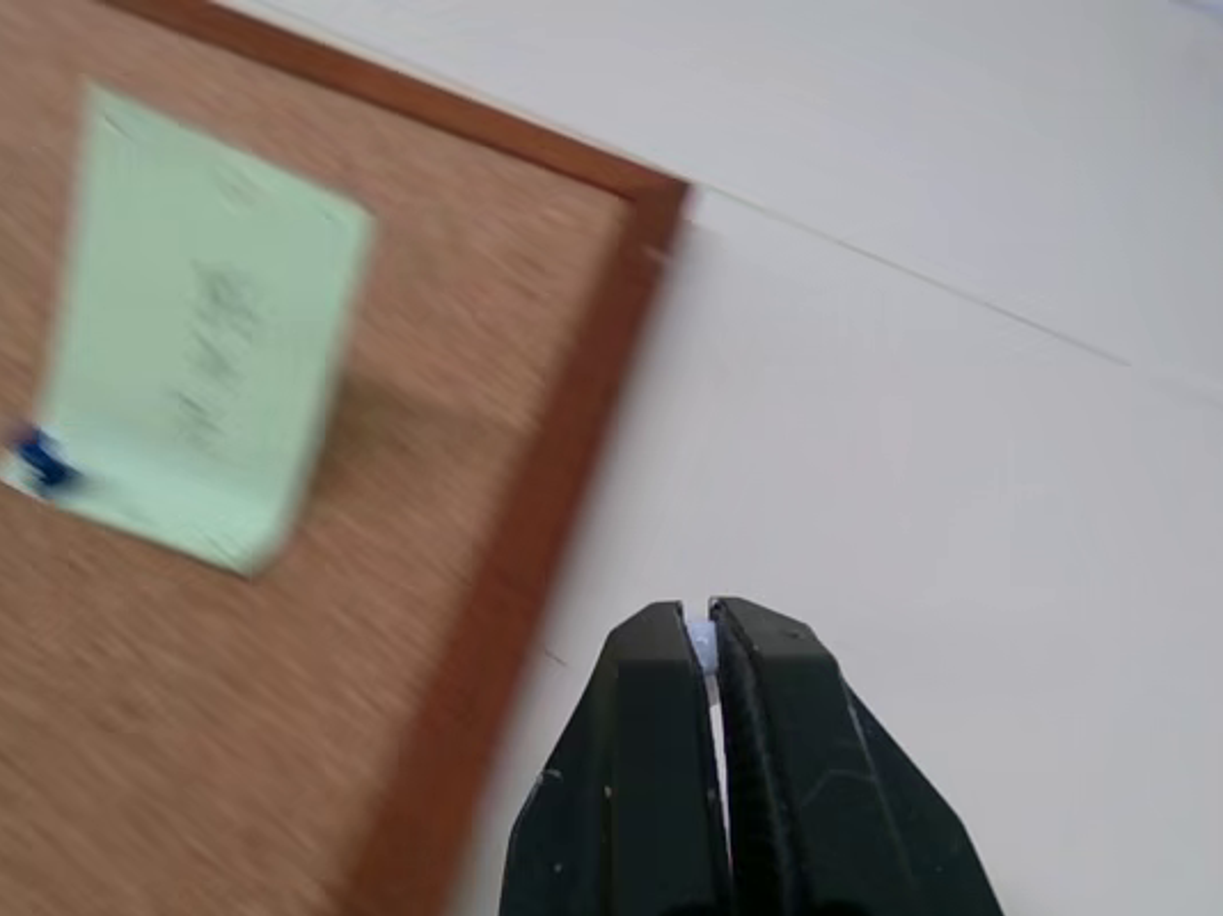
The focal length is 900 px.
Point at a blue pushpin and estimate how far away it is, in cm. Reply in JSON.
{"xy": [35, 447], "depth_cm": 16.3}
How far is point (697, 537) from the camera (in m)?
0.203
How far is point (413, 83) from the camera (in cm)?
26.7
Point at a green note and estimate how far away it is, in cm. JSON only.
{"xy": [214, 264], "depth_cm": 15.5}
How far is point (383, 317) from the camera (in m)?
0.211
